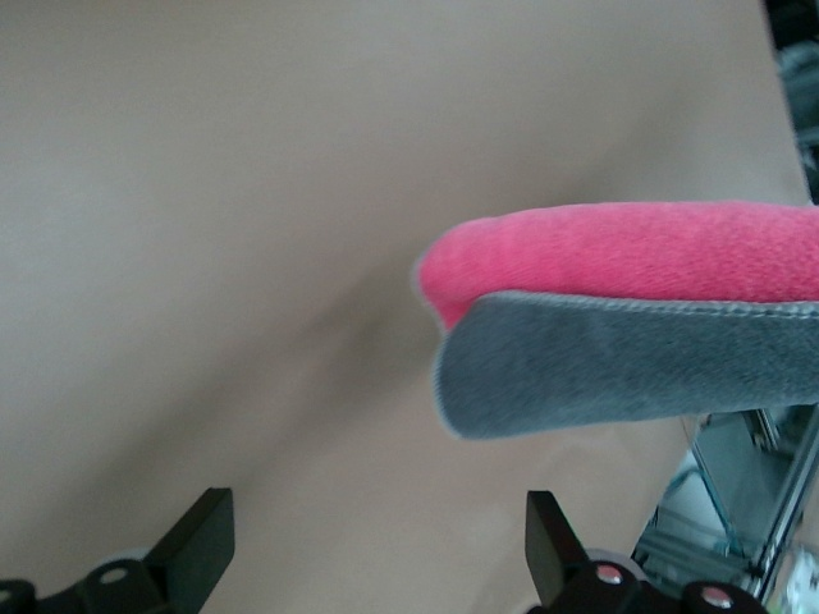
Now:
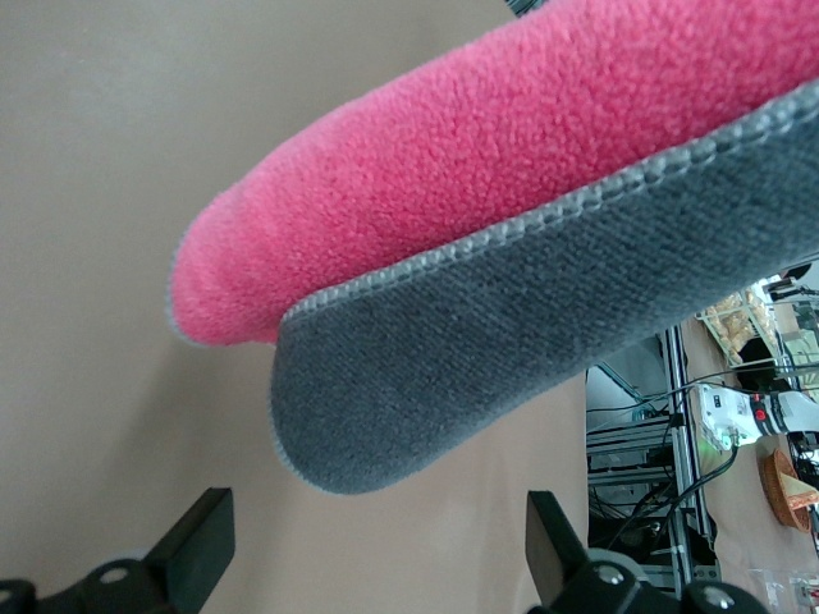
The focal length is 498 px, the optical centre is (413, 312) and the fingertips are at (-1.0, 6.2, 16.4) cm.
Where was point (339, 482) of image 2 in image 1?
[456, 407]
